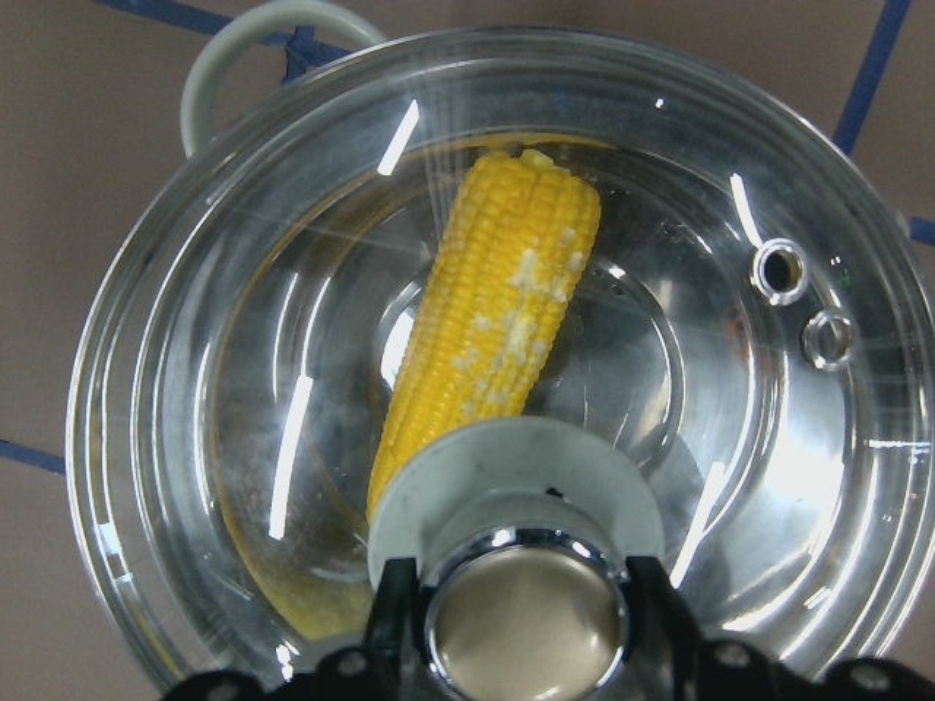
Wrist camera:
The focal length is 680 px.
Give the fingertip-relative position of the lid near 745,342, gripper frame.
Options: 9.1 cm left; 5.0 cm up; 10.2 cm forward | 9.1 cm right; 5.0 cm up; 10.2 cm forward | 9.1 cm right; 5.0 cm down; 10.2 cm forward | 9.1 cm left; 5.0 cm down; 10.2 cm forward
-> 9.1 cm right; 5.0 cm up; 10.2 cm forward
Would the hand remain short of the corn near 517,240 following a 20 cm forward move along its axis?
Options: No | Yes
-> No
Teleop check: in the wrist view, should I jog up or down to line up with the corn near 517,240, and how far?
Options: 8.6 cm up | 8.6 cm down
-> 8.6 cm up
